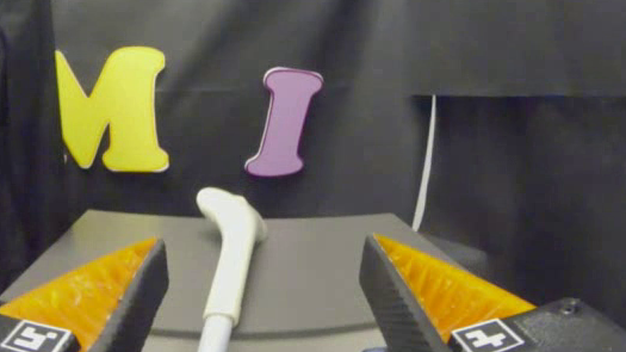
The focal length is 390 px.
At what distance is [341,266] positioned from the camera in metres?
0.487

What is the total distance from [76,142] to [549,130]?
0.914 metres

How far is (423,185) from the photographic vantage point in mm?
971

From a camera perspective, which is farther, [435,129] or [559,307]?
[435,129]

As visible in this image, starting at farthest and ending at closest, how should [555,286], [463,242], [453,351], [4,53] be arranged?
[463,242] > [555,286] > [4,53] > [453,351]

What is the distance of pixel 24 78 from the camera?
0.339 meters

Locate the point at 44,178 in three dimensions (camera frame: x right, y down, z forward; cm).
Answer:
(-32.6, 1.9, 40.3)

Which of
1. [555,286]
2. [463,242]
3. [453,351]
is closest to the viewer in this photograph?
[453,351]

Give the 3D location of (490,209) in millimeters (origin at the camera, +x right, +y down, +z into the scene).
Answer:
(371, 94, 761)

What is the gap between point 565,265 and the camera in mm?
580

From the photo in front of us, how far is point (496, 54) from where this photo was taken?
2.042 feet

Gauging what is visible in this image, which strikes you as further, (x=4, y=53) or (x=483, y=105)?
(x=483, y=105)

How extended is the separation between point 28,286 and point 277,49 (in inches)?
28.86

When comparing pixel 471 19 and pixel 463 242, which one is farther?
pixel 463 242

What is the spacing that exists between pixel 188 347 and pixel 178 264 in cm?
14.5

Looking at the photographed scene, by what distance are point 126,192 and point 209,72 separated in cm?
35.9

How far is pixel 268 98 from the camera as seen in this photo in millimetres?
861

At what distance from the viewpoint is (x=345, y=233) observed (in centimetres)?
59.4

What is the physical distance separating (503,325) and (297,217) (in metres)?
0.919

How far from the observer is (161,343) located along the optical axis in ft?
1.063

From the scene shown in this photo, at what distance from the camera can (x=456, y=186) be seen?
2.824 feet

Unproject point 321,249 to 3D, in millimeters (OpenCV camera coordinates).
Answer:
(13, 118, 532)

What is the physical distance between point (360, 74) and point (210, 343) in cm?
77.0
